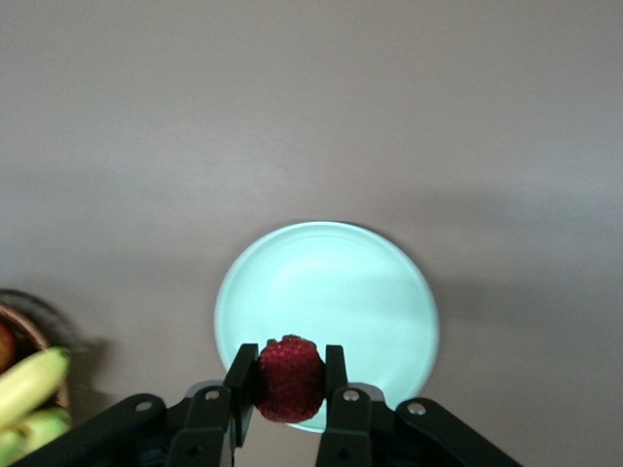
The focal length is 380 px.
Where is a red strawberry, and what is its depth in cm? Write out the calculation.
Pixel: (290, 377)
Opposite edges: (288, 422), (291, 336)
Size in pixels = √((291 - 288)² + (422 - 336)²) = 86 px
Real size ≈ 3.2 cm
Depth = focal length × real size / size in pixels = 380 × 3.2 / 86 = 14.1 cm
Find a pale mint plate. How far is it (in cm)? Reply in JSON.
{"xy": [331, 293], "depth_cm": 35.7}
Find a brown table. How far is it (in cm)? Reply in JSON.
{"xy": [311, 117], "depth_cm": 34.6}
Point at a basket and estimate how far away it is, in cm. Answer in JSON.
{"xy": [29, 332], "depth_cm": 36.6}
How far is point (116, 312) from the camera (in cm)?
39.1
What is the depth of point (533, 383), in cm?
35.0
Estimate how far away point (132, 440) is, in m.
0.100
